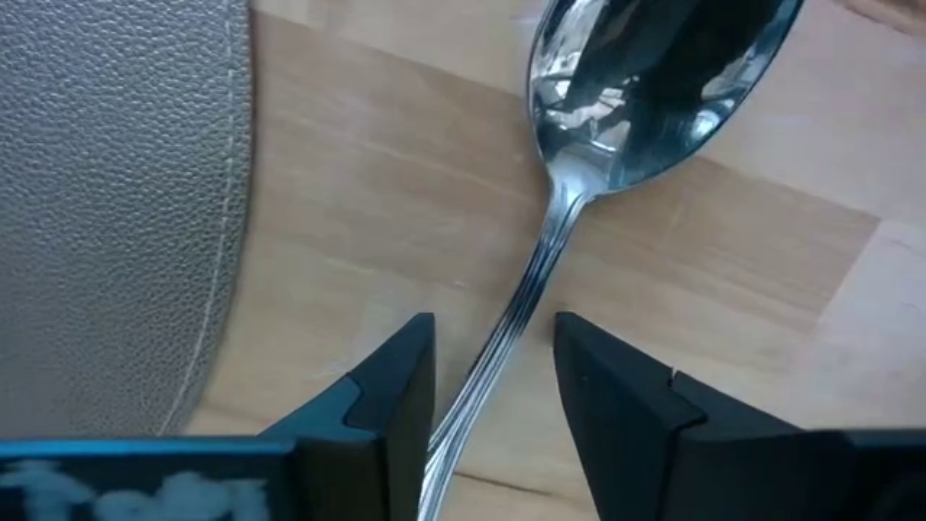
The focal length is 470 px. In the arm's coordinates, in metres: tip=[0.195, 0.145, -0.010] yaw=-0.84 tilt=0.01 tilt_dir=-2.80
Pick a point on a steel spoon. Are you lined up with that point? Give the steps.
Steel spoon: at (653, 87)
Where the gripper would land: (506, 337)
Error right in the picture ≈ 0.022 m
Error up in the picture ≈ 0.055 m
Picture right, in the arm's axes = (cos(yaw), sin(yaw)) = (cos(-0.84), sin(-0.84)) = (0.667, -0.745)
Picture up, in the arm's axes = (-sin(yaw), cos(yaw)) = (0.745, 0.667)
Move = error right × picture right + error up × picture up = 0.022 × (0.667, -0.745) + 0.055 × (0.745, 0.667) = (0.056, 0.020) m
Goal = tip + move = (0.195, 0.145) + (0.056, 0.020) = (0.251, 0.165) m
Length of the move = √(0.056² + 0.020²) = 0.059 m
Lined up (within 0.02 m)? 0.059 ≥ 0.02, so no
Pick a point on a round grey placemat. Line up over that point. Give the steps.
Round grey placemat: at (117, 188)
Where the gripper would land: (506, 337)
Error right in the picture ≈ -0.081 m
Error up in the picture ≈ 0.035 m
Picture right, in the arm's axes = (cos(yaw), sin(yaw)) = (cos(-0.84), sin(-0.84)) = (0.667, -0.745)
Picture up, in the arm's axes = (-sin(yaw), cos(yaw)) = (0.745, 0.667)
Move = error right × picture right + error up × picture up = -0.081 × (0.667, -0.745) + 0.035 × (0.745, 0.667) = (-0.028, 0.084) m
Goal = tip + move = (0.195, 0.145) + (-0.028, 0.084) = (0.167, 0.229) m
Length of the move = √((-0.028)² + 0.084²) = 0.089 m
Lined up already (within 0.02 m)? 0.089 ≥ 0.02, so no
